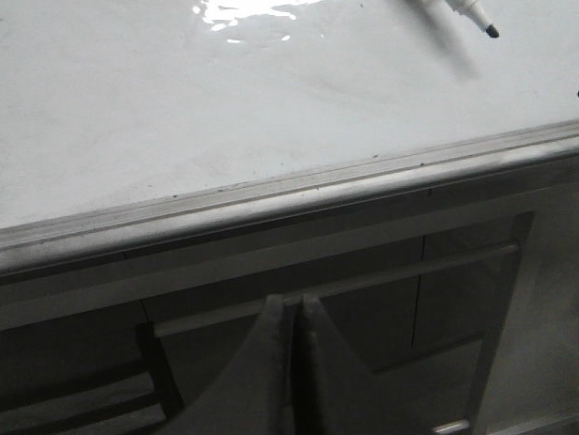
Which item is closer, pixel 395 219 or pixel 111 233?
pixel 111 233

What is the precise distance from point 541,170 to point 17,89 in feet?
0.951

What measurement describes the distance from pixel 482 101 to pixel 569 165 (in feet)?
0.213

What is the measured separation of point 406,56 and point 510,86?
64 millimetres

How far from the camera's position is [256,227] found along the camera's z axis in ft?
0.800

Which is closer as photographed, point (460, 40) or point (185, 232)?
point (185, 232)

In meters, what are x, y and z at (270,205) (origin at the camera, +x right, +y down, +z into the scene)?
(-0.010, -0.006, 0.237)

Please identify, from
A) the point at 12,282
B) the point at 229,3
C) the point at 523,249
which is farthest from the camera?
the point at 523,249

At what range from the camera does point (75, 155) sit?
0.237m

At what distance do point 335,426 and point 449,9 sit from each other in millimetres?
266

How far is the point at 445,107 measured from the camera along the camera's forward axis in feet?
0.865

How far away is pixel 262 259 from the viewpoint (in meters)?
0.269

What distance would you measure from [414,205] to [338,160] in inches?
2.05

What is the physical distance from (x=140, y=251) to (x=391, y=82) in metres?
0.165

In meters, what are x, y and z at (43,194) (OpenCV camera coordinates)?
(-0.123, -0.011, 0.234)

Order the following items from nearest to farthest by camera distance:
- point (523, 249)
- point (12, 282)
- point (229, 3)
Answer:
point (12, 282)
point (229, 3)
point (523, 249)

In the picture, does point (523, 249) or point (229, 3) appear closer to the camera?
point (229, 3)

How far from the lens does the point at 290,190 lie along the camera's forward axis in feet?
0.798

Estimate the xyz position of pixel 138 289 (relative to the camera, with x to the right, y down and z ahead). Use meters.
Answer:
(-0.084, 0.040, 0.262)

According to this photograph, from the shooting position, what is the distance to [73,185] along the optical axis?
236 millimetres

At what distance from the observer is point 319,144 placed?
0.830ft

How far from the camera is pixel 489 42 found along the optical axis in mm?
269

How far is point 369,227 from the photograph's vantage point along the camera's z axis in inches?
10.67
